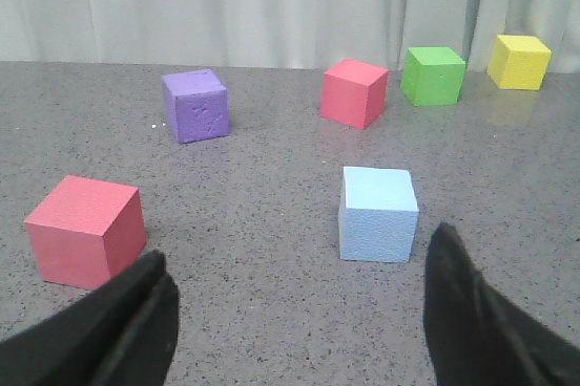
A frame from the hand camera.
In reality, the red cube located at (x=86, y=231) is 9.2 centimetres wide.
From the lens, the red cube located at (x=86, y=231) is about 36.7 centimetres away.
